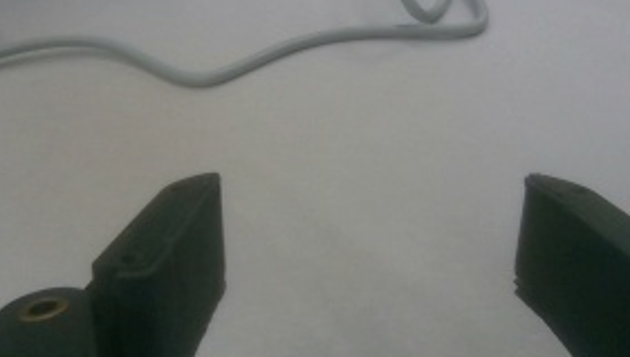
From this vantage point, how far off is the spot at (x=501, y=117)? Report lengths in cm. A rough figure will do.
Maybe 24 cm.
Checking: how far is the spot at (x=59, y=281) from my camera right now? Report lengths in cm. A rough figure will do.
About 20 cm.
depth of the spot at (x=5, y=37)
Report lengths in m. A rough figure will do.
Maybe 0.31 m.
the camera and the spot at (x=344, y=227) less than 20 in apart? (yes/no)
Yes.
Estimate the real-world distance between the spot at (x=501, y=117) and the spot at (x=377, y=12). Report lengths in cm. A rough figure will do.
Looks like 11 cm.
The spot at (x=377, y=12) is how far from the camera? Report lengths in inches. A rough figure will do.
I'd say 12 in.
